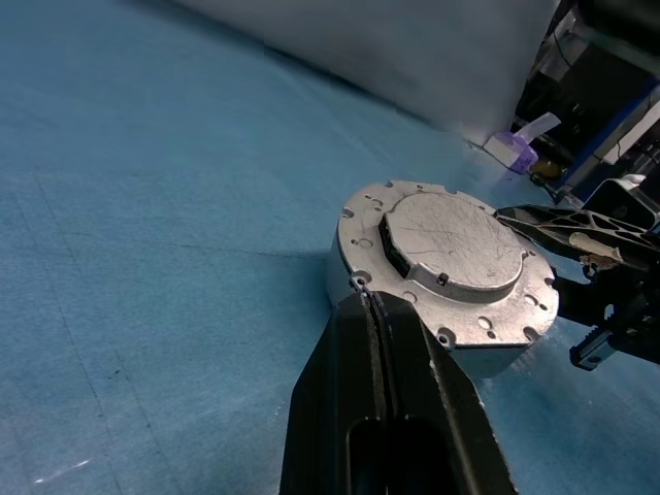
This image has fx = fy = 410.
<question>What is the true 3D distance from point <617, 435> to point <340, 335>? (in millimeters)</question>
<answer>239 millimeters</answer>
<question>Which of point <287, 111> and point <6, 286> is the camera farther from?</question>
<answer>point <287, 111></answer>
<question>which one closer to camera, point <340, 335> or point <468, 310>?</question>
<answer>point <340, 335></answer>
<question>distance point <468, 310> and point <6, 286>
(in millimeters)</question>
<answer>147 millimeters</answer>
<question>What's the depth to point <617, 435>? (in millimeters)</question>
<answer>229 millimeters</answer>
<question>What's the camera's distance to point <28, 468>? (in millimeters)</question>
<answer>87 millimeters</answer>
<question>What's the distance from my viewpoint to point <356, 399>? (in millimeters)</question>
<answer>63 millimeters</answer>
